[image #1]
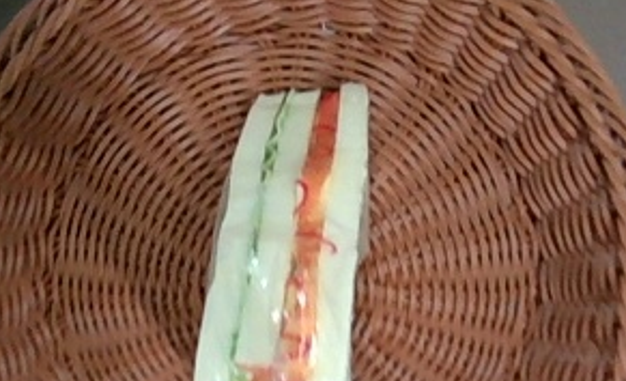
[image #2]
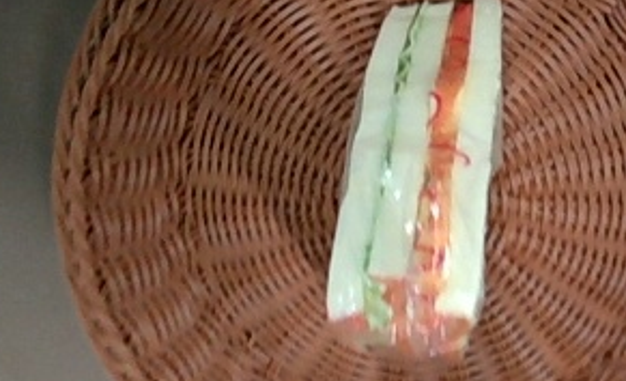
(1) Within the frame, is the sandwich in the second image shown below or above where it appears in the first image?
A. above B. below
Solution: A. above
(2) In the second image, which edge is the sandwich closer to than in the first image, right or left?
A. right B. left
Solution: A. right
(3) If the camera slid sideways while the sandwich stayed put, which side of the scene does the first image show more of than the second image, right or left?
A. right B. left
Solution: A. right
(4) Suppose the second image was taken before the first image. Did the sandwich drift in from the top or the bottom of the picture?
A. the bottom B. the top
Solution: B. the top
